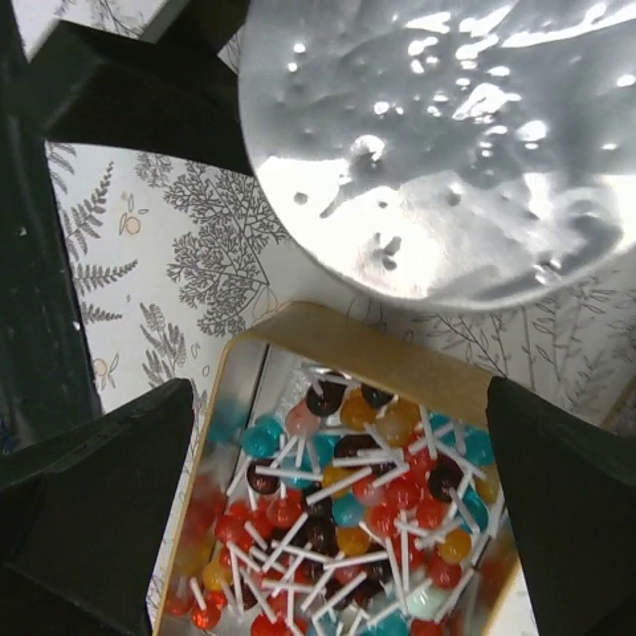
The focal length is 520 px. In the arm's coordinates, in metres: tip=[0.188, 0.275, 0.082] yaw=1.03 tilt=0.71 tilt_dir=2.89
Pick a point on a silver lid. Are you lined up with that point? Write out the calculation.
Silver lid: at (460, 153)
Where the gripper would land, going straight down: (356, 371)
Offset right in the picture ~ 0.032 m
Offset up in the picture ~ 0.060 m
Picture right, in the arm's axes = (cos(yaw), sin(yaw)) = (cos(1.03), sin(1.03)) = (0.515, 0.857)
Picture up, in the arm's axes = (-sin(yaw), cos(yaw)) = (-0.857, 0.515)
Move = offset right * picture right + offset up * picture up = 0.032 * (0.515, 0.857) + 0.060 * (-0.857, 0.515) = (-0.035, 0.058) m
Target = tip + move = (0.188, 0.275) + (-0.035, 0.058) = (0.153, 0.333) m
Distance to move = sqrt((-0.035)**2 + 0.058**2) = 0.068 m
Lined up (within 0.02 m)? 0.068 >= 0.02, so no
